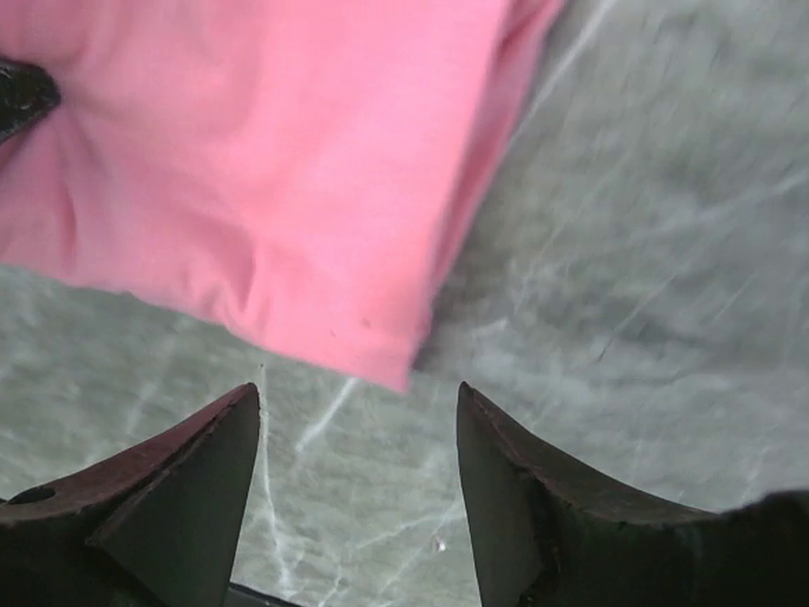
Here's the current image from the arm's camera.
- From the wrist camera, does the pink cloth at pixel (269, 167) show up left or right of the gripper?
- Left
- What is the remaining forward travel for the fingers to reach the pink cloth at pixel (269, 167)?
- Approx. 8.5 centimeters
